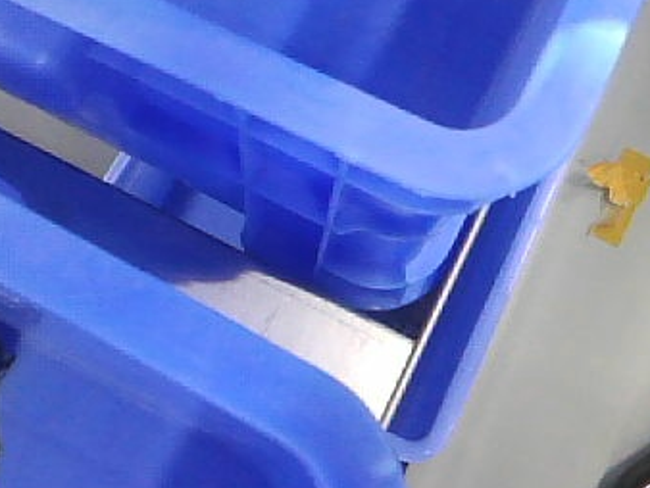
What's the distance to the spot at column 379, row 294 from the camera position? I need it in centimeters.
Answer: 33.1 centimeters.
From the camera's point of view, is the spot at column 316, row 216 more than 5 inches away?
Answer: Yes.
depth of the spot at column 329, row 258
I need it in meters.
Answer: 0.309 meters.
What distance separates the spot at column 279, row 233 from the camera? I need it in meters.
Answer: 0.305 meters.
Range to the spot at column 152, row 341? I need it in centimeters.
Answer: 18.3 centimeters.
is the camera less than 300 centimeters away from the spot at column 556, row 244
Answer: Yes.
